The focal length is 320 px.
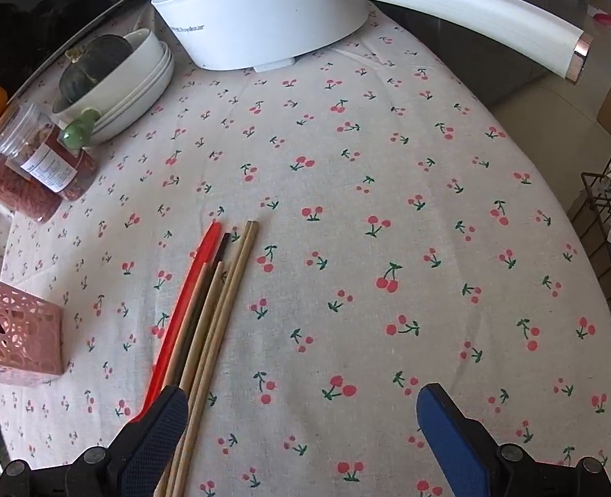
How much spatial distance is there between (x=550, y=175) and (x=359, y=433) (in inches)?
25.49

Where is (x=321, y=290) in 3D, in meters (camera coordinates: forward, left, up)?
(0.179, -0.009, -0.023)

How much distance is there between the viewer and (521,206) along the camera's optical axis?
171 mm

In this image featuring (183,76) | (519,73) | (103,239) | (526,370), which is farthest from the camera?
(519,73)

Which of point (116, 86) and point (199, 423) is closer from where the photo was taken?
point (199, 423)

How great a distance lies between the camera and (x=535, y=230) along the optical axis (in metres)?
0.162

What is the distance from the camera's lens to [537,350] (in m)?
0.131

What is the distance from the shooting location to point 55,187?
26.0cm

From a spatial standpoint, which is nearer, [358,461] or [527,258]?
[358,461]

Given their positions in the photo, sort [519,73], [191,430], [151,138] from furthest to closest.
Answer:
[519,73]
[151,138]
[191,430]

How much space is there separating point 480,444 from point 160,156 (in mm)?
311

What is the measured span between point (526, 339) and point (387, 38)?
0.312 metres

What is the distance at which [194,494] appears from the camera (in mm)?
137

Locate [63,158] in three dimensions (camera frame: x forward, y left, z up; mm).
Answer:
(248, 242, 104)

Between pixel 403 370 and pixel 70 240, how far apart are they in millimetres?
320

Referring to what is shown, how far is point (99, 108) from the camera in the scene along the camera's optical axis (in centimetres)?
26.1

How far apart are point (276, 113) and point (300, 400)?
0.222 meters

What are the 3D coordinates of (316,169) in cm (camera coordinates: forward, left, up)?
(21.9, -0.8, 5.5)

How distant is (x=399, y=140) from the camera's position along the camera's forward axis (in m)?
0.216

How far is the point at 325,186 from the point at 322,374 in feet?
0.395

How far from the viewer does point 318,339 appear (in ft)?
0.546

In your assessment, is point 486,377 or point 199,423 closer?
point 486,377

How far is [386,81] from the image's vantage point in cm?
24.8
